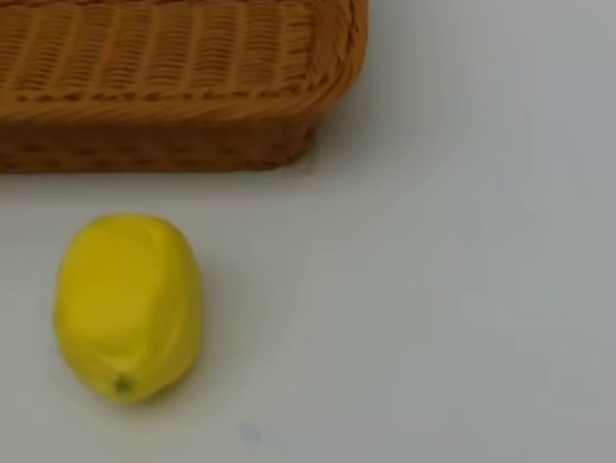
How far into the scene is pixel <543, 209>, counting from the camera (m)? Use a full sentence.

The distance between the lens and pixel <543, 209> is 0.51 m.

Give me the depth of the lemon seen at <128, 303>. Report lengths in m. Use a full sentence.

The lemon seen at <128, 303> lies at roughly 0.42 m from the camera.

What is the distance between the camera and pixel <217, 263> (m)? Use a full sentence.

The distance between the lens and pixel <217, 263> is 0.50 m.

